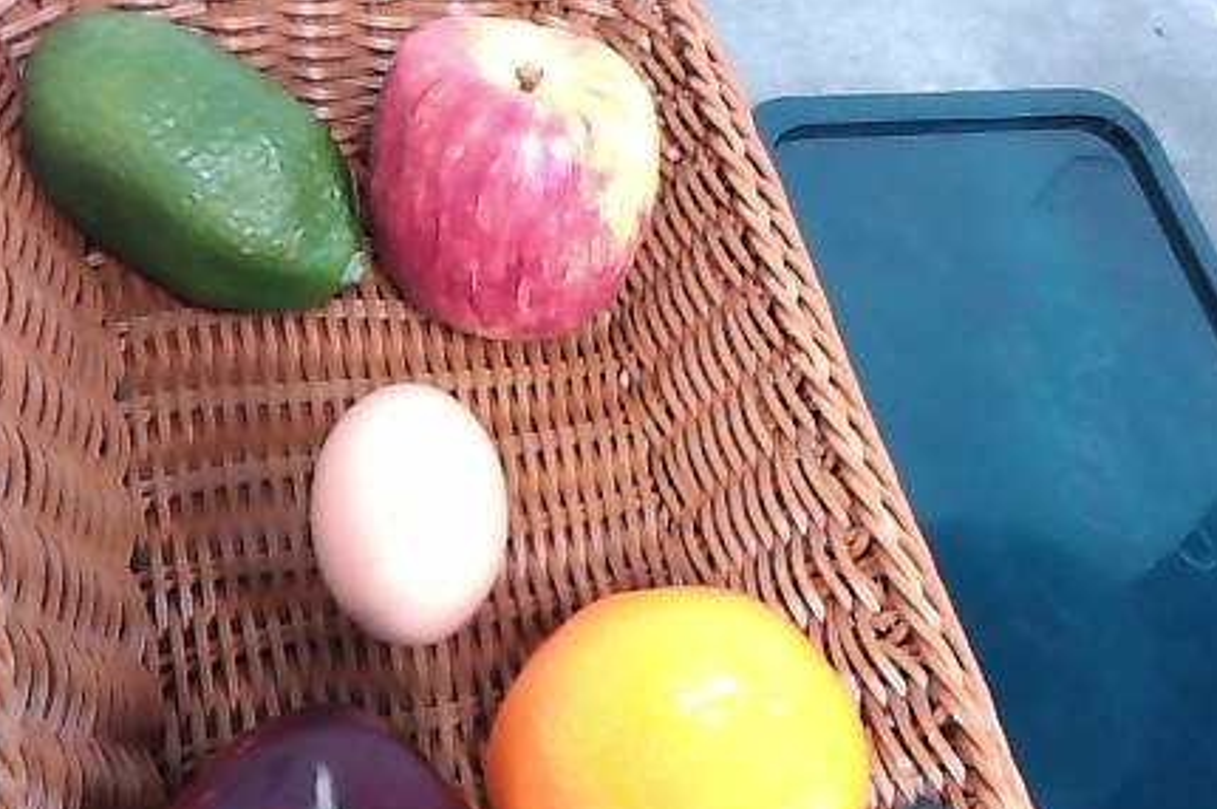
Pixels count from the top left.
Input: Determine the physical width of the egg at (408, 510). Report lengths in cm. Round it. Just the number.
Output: 4
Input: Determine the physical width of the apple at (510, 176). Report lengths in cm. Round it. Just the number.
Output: 7
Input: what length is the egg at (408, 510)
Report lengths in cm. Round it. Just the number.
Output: 6
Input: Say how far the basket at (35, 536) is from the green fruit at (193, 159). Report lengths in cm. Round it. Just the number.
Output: 9
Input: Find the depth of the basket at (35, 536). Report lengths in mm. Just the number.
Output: 251
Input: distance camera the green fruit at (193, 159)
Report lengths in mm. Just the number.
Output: 286
